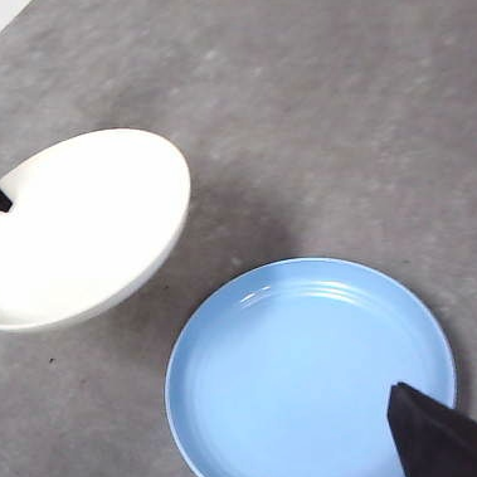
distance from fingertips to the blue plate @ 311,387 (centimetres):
30.7
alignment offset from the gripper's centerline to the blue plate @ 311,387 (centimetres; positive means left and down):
(-9.4, 15.7)
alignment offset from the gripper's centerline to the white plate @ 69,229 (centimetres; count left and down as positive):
(8.7, 6.3)
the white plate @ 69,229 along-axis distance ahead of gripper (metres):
0.325
